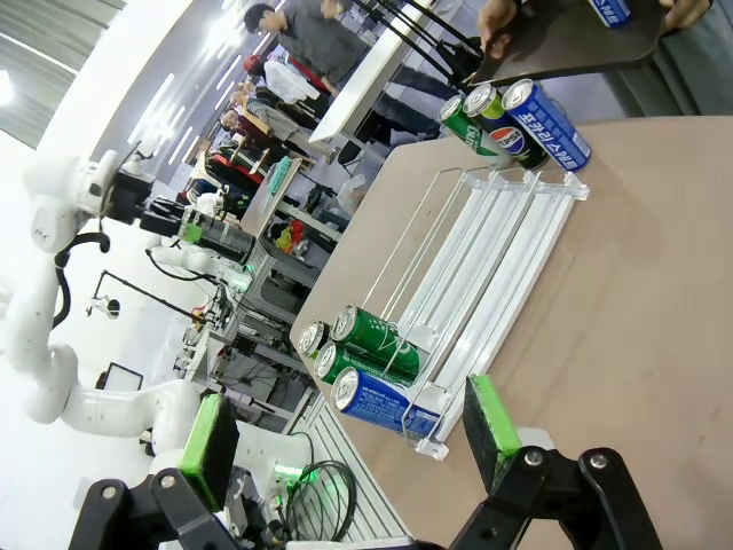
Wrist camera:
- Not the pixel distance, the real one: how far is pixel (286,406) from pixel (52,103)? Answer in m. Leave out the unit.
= 3.63
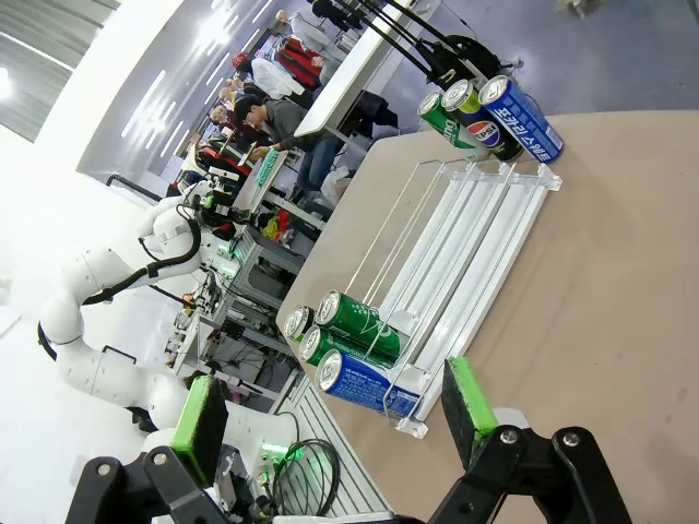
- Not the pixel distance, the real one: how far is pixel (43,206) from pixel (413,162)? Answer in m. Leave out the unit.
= 3.95
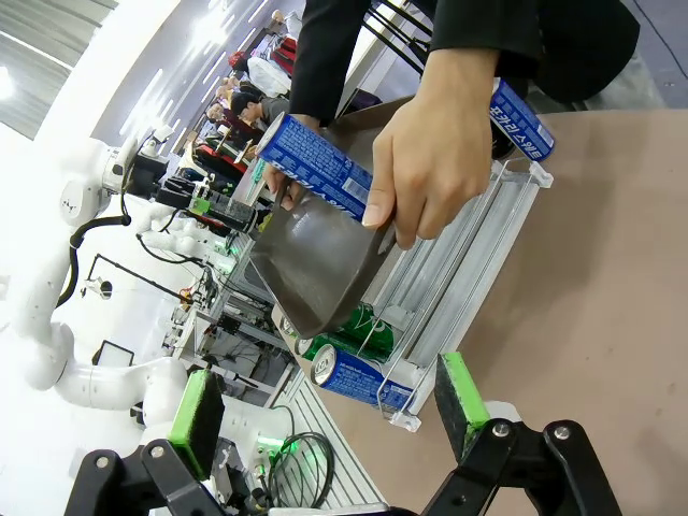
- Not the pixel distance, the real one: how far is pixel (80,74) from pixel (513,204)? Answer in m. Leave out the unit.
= 4.32
